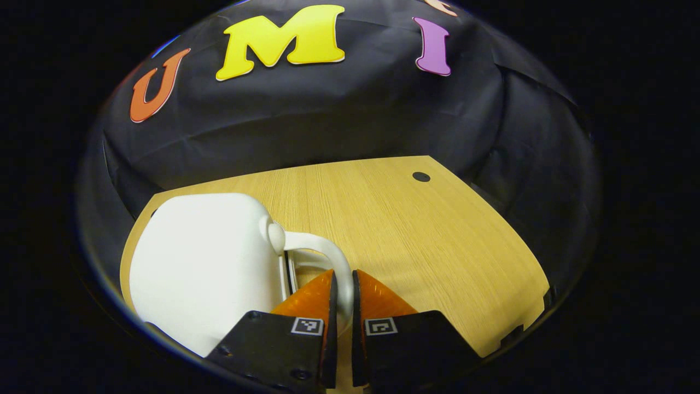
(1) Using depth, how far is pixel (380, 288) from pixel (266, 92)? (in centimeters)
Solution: It comes to 47.5 cm.
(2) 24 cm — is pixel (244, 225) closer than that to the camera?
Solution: Yep.
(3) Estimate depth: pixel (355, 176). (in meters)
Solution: 0.454 m, roughly.
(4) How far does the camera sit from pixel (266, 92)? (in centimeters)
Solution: The depth is 31.1 cm.
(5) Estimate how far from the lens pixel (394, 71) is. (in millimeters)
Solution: Pixel (394, 71) sits about 343 mm away.
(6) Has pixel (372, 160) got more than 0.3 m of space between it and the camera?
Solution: Yep.
